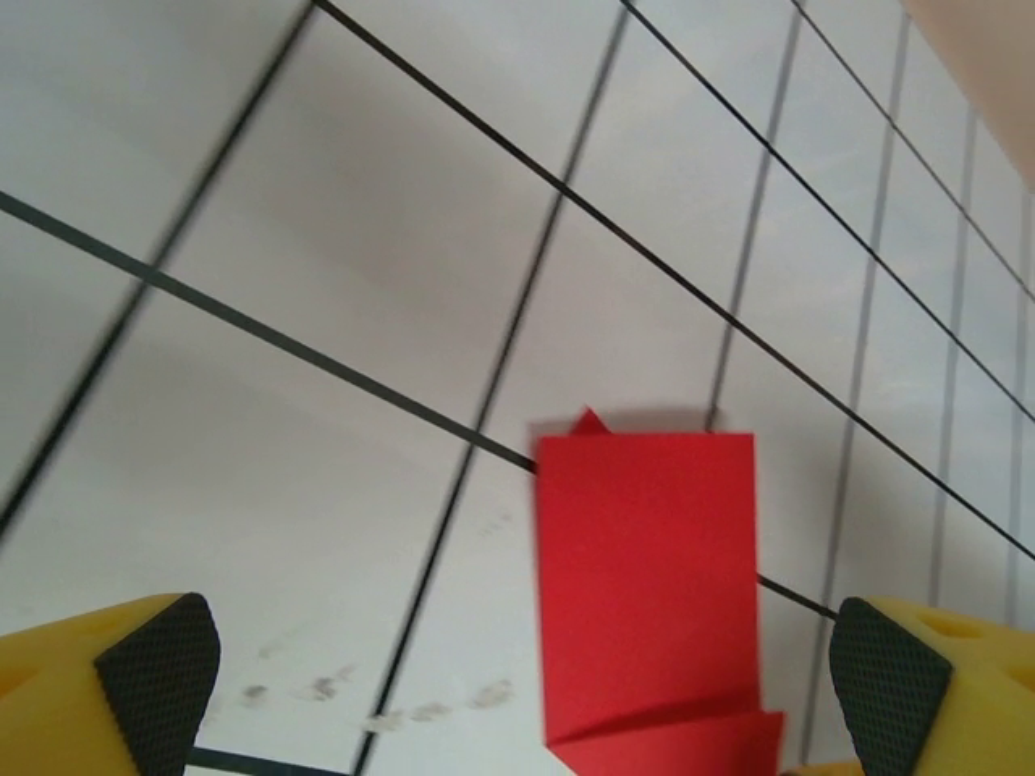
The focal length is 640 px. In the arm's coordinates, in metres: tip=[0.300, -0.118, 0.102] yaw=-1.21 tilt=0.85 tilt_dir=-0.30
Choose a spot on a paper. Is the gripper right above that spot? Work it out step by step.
Paper: at (649, 566)
Where the gripper would land: (317, 569)
Offset right in the picture ≈ 0.120 m
Offset up in the picture ≈ -0.005 m
Picture right, in the arm's axes = (cos(yaw), sin(yaw)) = (cos(-1.21), sin(-1.21)) = (0.353, -0.936)
Picture up, in the arm's axes = (-sin(yaw), cos(yaw)) = (0.936, 0.353)
Move = offset right × picture right + offset up × picture up = 0.120 × (0.353, -0.936) + (-0.005) × (0.936, 0.353) = (0.038, -0.114) m
Target = tip + move = (0.300, -0.118) + (0.038, -0.114) = (0.338, -0.232) m
Length of the move = √(0.038² + (-0.114)²) = 0.120 m
Lined up (within 0.02 m)? 0.120 ≥ 0.02, so no
